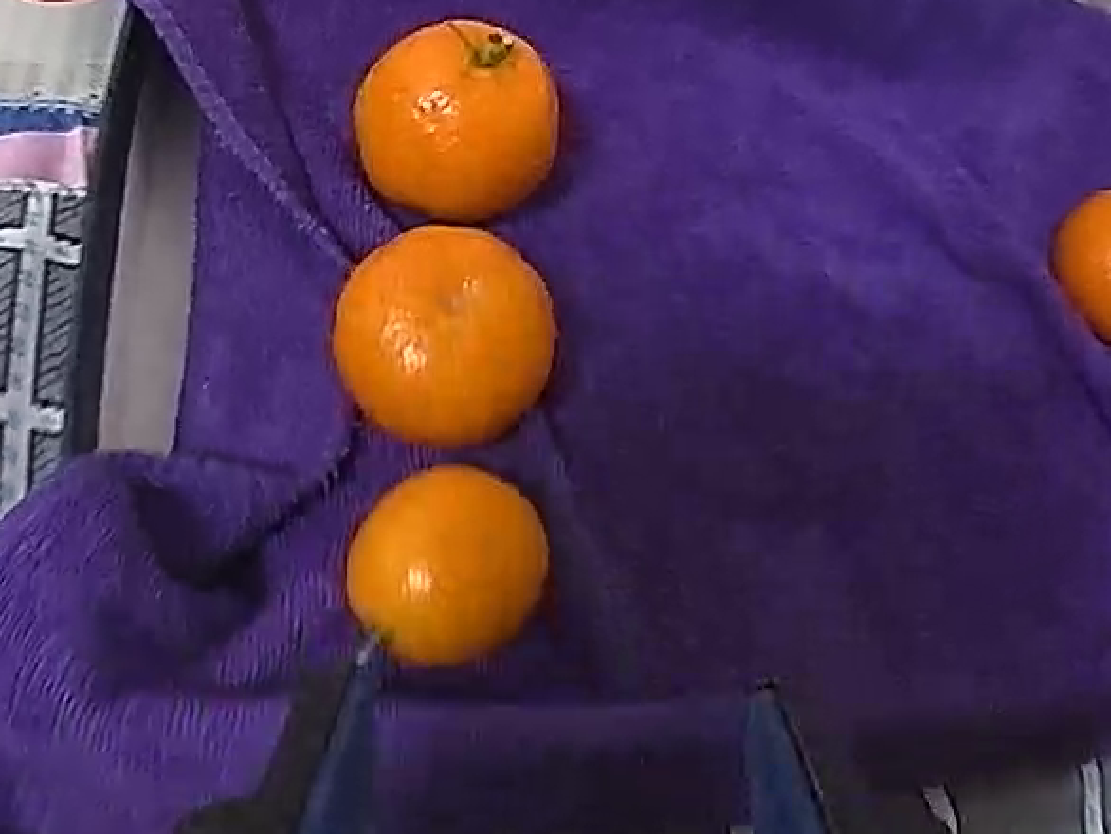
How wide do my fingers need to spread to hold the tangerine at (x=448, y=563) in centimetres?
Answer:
3.3 centimeters.
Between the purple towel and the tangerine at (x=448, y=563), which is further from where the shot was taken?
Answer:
The purple towel.
